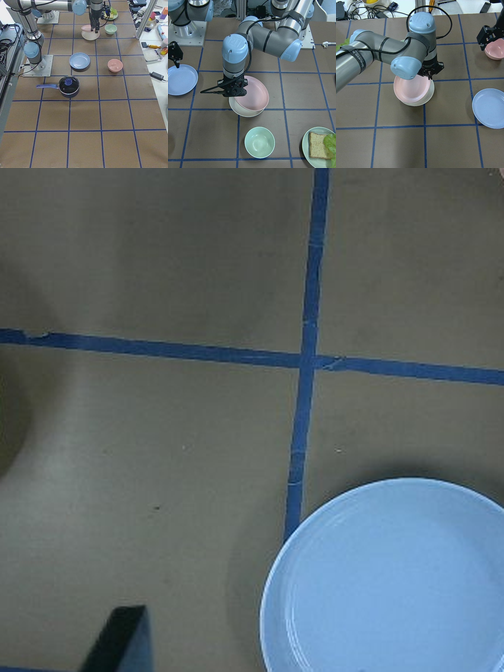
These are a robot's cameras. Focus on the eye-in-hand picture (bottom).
- forward distance from the jaw tips along the gripper's axis to the blue plate @ 409,601: 30.1 centimetres
- end effector lateral offset to the blue plate @ 409,601: Right 6.2 centimetres
